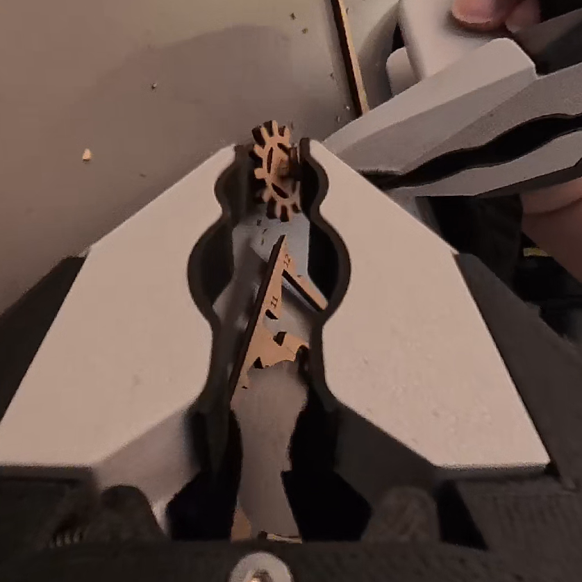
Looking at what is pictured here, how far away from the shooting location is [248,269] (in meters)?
0.161

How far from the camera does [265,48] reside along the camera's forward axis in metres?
0.171

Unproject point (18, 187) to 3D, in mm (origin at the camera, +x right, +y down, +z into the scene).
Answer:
(-52, -20, 103)

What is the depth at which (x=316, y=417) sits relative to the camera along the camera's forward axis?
0.183 m

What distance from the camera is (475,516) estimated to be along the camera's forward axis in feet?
0.212

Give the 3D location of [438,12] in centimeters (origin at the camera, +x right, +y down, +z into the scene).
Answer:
(4.6, -8.7, 16.2)

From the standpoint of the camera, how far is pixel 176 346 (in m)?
0.081

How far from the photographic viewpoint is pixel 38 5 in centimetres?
10.5

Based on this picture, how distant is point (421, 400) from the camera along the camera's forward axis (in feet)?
0.246

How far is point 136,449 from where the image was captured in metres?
0.070

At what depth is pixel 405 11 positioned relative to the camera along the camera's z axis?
0.163 m
